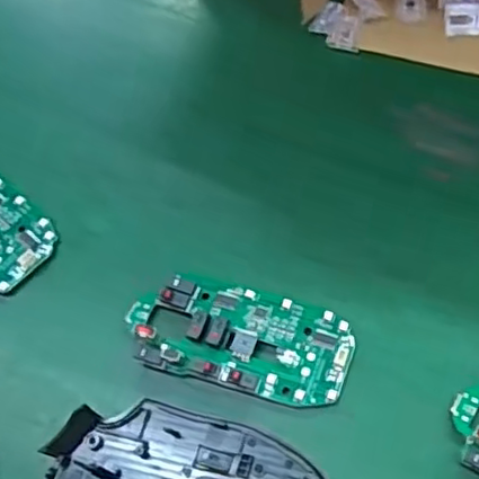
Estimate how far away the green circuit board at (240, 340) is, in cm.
29.6
